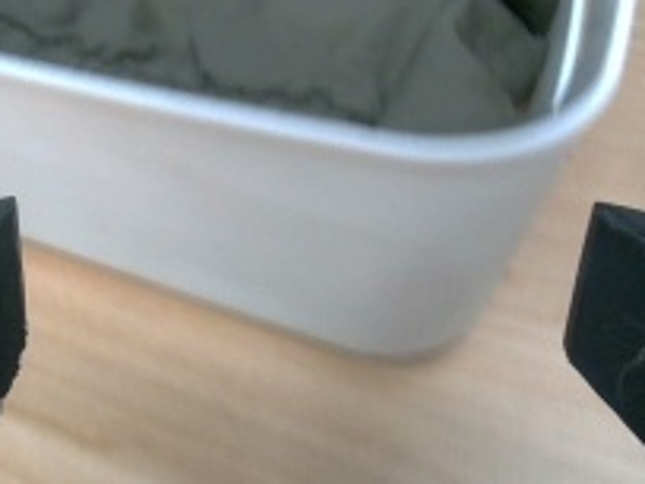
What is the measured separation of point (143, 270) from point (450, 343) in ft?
0.30

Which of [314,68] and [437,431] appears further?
[314,68]

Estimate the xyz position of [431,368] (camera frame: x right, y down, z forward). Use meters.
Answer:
(0.030, 0.035, 0.201)

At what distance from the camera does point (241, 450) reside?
0.600 feet

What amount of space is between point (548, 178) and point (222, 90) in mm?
107

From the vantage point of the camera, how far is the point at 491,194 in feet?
0.46

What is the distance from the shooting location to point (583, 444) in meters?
0.19

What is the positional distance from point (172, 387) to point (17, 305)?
11.0cm

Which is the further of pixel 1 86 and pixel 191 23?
pixel 191 23

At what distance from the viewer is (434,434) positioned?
0.19 metres

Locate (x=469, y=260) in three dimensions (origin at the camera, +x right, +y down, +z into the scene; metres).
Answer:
(0.032, 0.004, 0.162)

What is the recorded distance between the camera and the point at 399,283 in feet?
0.55

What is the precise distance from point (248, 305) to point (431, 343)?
5.2cm

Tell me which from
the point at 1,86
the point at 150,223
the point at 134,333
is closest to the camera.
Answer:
the point at 1,86

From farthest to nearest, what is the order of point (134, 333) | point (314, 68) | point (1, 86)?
point (314, 68)
point (134, 333)
point (1, 86)

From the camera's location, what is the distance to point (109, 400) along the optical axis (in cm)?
18.8

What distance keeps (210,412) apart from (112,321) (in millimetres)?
42

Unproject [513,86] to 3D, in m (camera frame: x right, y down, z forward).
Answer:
(0.061, -0.050, 0.230)

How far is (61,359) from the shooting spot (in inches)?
7.64

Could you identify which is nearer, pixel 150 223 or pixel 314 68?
pixel 150 223

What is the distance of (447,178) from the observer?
0.433 ft

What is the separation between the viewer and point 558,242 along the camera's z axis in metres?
0.23
